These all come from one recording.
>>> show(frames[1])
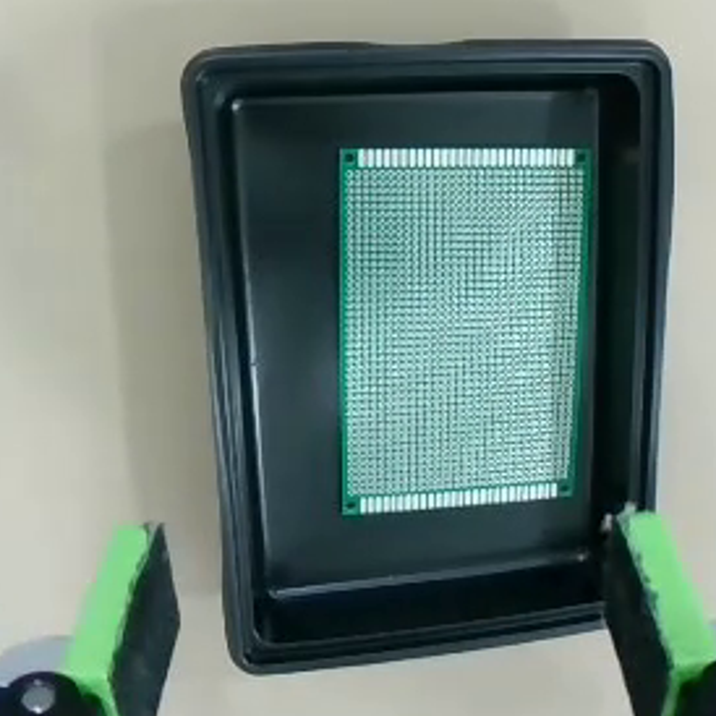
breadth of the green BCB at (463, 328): 7.9 centimetres
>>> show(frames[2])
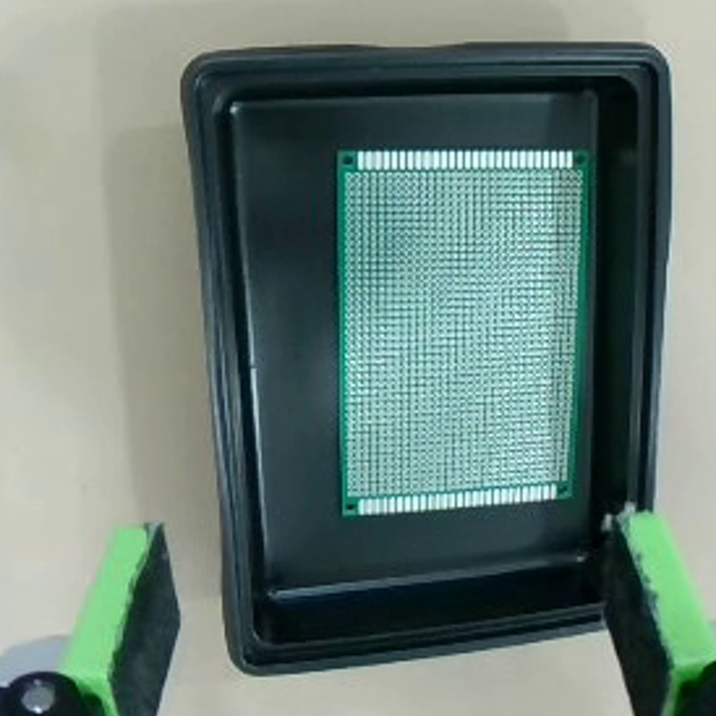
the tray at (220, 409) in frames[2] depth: 26.1 centimetres
